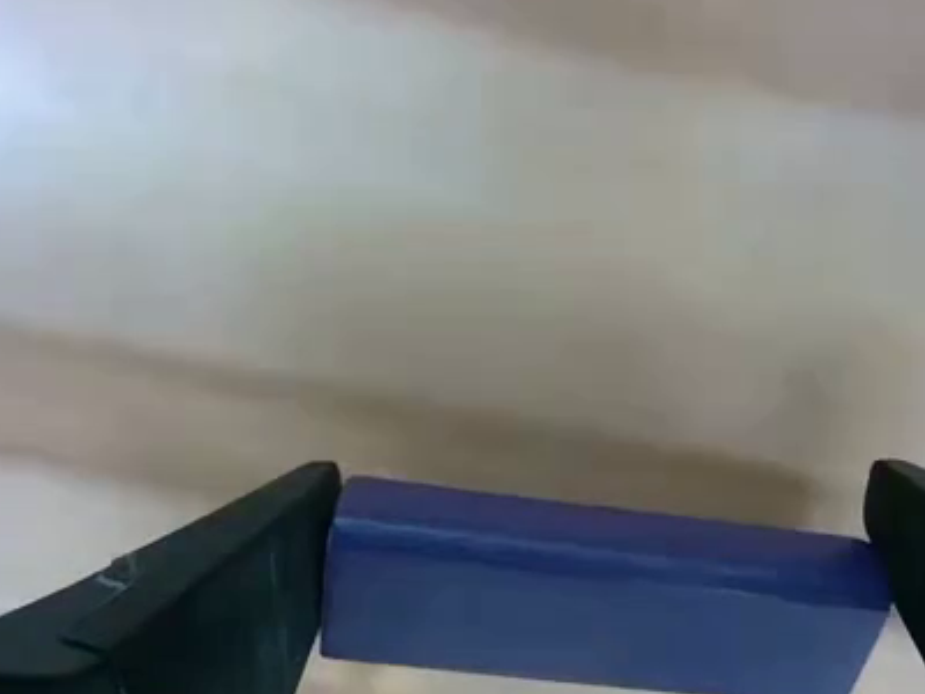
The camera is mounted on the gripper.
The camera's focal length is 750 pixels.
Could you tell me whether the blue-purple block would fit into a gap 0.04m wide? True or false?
true
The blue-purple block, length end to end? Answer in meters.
0.074
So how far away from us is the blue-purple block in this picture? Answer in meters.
0.098
